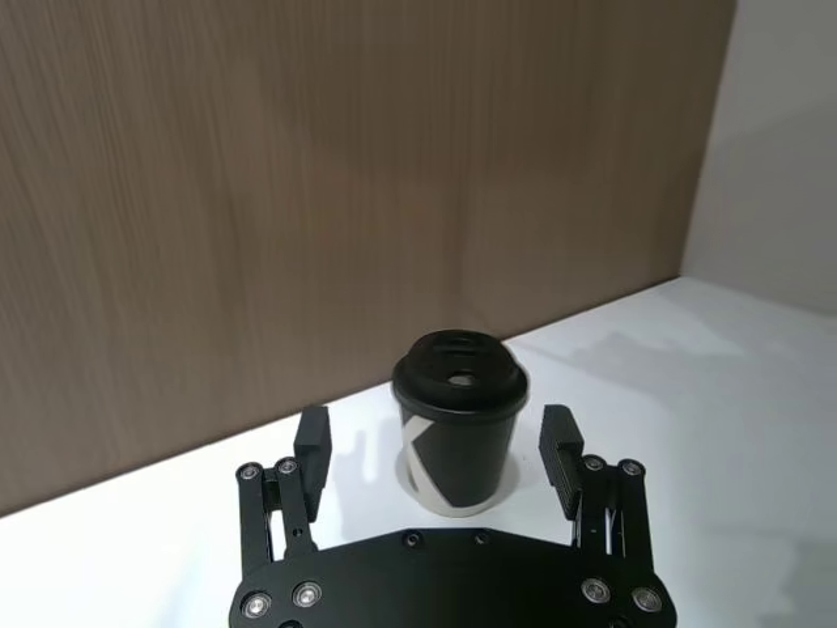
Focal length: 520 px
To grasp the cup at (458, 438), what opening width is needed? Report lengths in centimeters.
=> 7.6 centimeters
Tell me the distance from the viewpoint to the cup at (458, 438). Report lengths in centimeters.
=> 30.5 centimeters
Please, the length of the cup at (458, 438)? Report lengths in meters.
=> 0.115 meters
